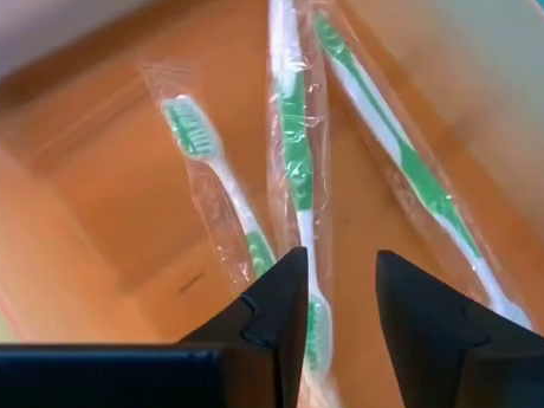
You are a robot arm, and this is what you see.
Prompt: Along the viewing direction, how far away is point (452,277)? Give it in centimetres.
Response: 16.5 cm

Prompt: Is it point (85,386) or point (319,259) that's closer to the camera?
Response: point (85,386)

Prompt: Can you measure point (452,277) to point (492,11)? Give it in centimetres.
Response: 11.1 cm

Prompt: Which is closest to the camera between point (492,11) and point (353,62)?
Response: point (492,11)

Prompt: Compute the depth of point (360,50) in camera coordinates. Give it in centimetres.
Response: 18.3 cm

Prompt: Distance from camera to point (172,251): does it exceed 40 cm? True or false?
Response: false

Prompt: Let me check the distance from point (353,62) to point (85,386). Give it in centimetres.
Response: 17.3 cm

